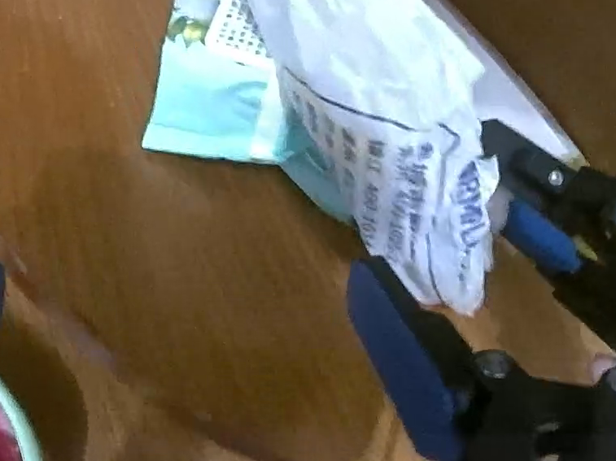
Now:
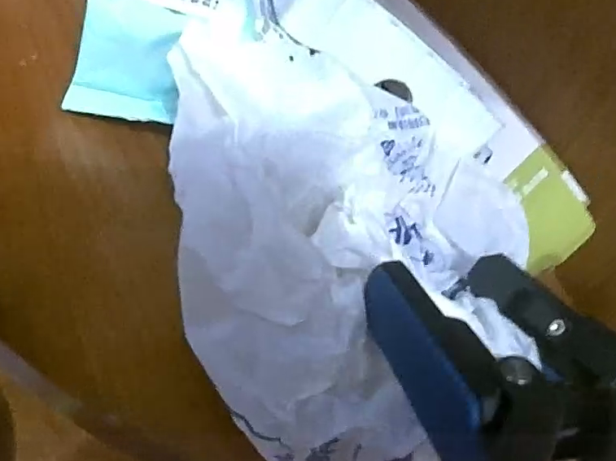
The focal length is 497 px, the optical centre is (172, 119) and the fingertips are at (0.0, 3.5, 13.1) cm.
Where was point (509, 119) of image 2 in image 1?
[546, 132]
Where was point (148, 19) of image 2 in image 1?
[217, 70]
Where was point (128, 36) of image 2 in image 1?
[201, 84]
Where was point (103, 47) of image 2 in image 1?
[179, 92]
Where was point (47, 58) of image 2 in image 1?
[127, 96]
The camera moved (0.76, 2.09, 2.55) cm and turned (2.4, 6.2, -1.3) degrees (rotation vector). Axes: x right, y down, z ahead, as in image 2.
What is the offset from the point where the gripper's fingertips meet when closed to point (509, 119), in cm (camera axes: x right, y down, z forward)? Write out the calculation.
Same point in image 1: (546, 132)
Lens distortion: too large to triangulate
Depth: about 24.5 cm
Right of the camera: about 20.0 cm
Down from the camera: about 0.0 cm
Offset = (right, down, depth) - fingertips = (20.0, 0.0, 24.5) - (0.0, 3.5, 13.1) = (20.0, -3.5, 11.4) cm
Between the fingers? no
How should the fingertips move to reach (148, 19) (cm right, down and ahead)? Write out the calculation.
Same point in image 1: (217, 70)
Lens distortion: small
Corrected for the turn = (217, 70) rotated by (-2.4, -6.2, 1.3) degrees = (164, 92)
Disparity in y = 92 - 19 = 73 px
Pixels from centre = 92 - 119 = -27 px
Depth = (focal length * move down - pixels from centre * move ahead) / disparity = (497 * 2.09 - (-27) * 2.55) / 73 = (1038.73 - (-68.85)) / 73 = 1107.58 / 73 = 15.2 cm
Right of the camera = (x - centre x) * depth / focal length = (148 - 172) * 15.2 / 497 = -0.7 cm
Down from the camera = (y - centre y) * depth / focal length = (19 - 119) * 15.2 / 497 = -3.1 cm
Offset = (right, down, depth) - fingertips = (-0.7, -3.1, 15.2) - (0.0, 3.5, 13.1) = (-0.7, -6.6, 2.1) cm
Between the fingers? no
